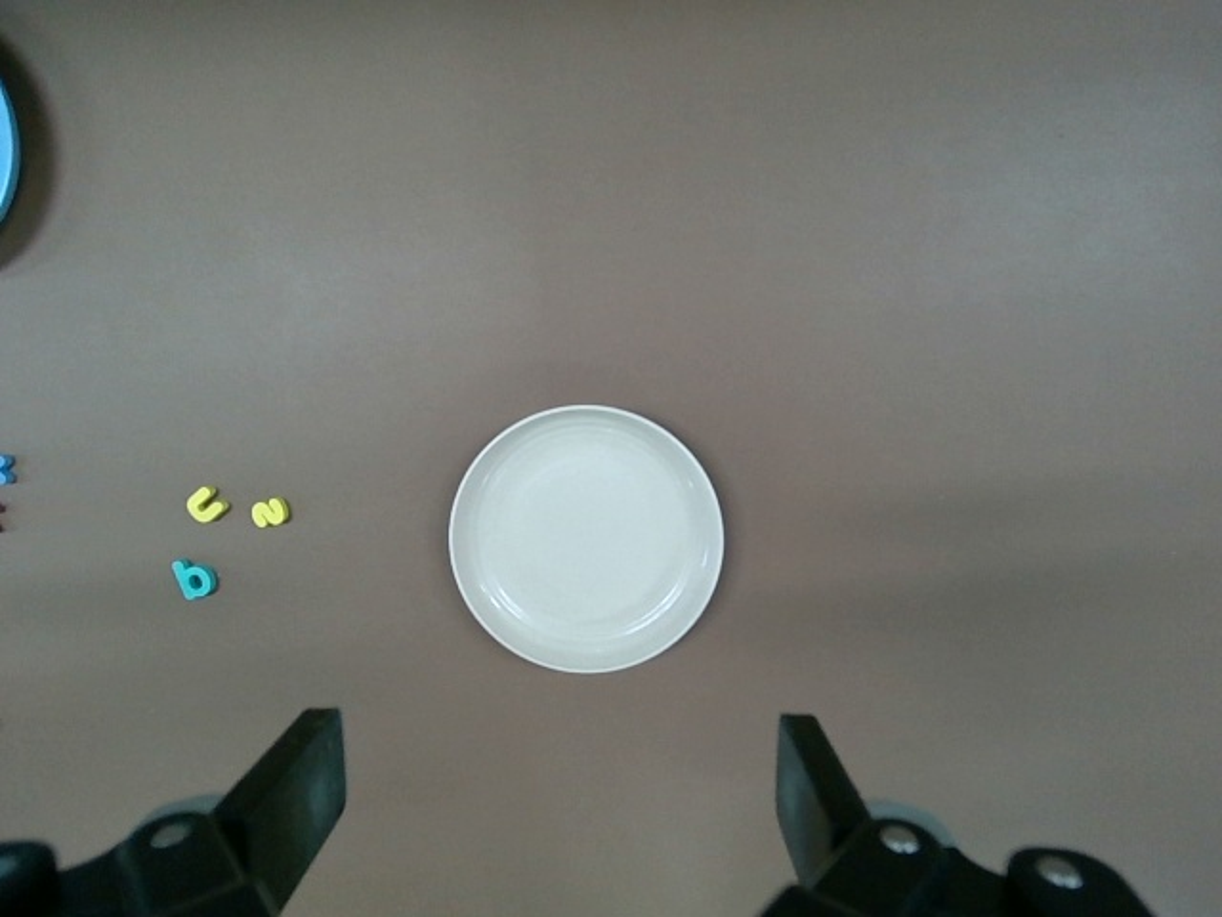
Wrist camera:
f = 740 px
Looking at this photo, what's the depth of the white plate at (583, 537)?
about 55.3 centimetres
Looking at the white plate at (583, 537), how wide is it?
about 19.8 centimetres
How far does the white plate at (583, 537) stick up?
about 1.9 centimetres
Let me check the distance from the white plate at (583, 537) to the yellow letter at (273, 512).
about 23.6 centimetres
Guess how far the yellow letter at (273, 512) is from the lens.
about 55.8 centimetres
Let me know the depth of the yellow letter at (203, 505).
about 56.0 centimetres
